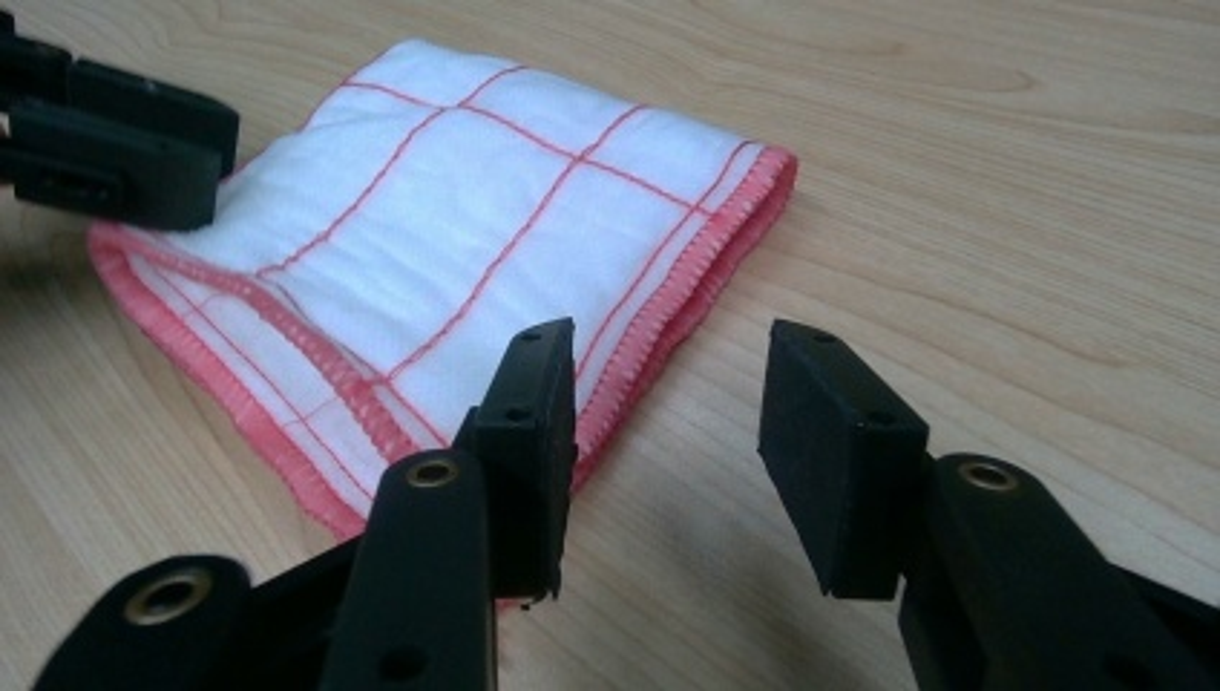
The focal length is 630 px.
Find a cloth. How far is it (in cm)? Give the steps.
Position in the image: (476, 217)
Edge pixels: (232, 419), (716, 130)
Size in the image = sqrt((716 - 232)^2 + (419 - 130)^2) = 564 px
Actual size ≈ 13.9 cm
Distance from the camera = focal length * actual size / size in the image = 630 * 13.9 / 564 = 15.5 cm
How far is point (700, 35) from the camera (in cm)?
23.4
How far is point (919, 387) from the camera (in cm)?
14.3
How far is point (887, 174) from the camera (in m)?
0.182
